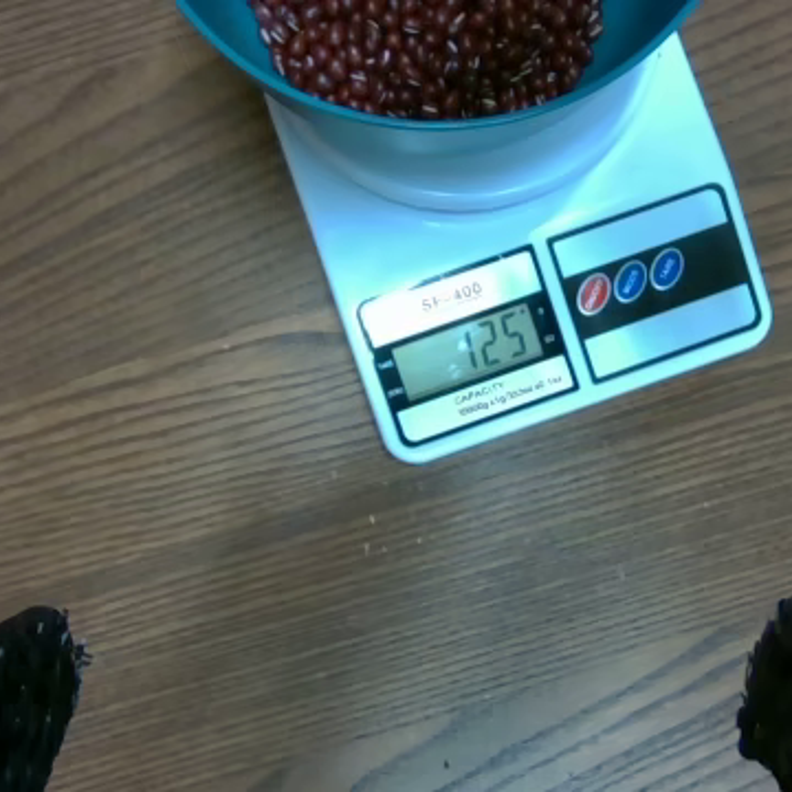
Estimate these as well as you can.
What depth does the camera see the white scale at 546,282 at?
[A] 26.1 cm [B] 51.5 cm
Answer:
A
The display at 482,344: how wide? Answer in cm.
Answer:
2.1 cm
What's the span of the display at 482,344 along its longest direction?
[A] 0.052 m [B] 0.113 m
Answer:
A
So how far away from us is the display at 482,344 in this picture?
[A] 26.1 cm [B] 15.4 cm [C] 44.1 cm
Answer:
A
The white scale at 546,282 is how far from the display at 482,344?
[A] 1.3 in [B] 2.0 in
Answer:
A
